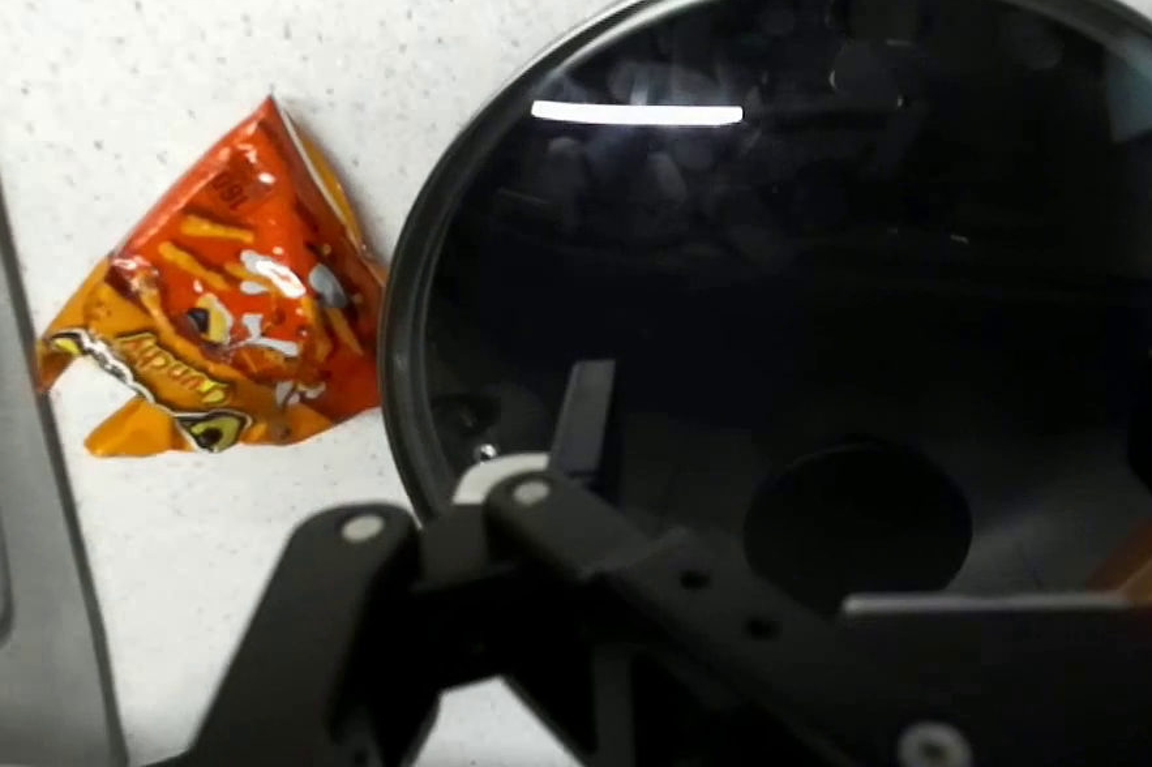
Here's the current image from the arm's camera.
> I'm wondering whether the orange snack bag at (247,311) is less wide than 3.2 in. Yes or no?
no
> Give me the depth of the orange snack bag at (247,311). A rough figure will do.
about 30 cm
